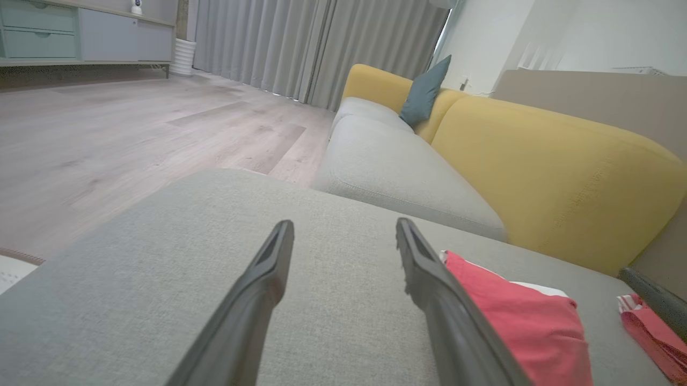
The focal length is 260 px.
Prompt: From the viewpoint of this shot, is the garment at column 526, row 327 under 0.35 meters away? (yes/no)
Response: Yes

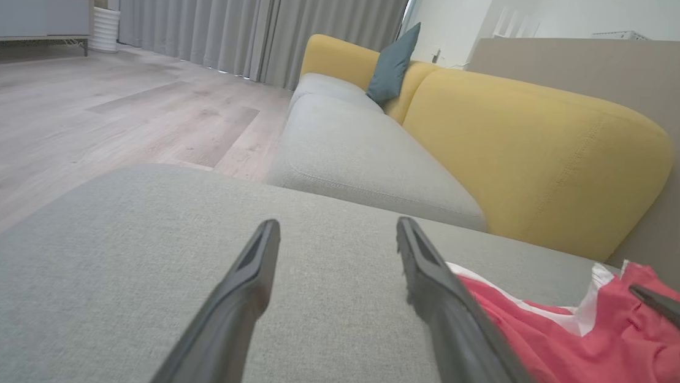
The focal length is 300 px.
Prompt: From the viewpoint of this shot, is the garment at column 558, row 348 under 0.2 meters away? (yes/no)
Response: No

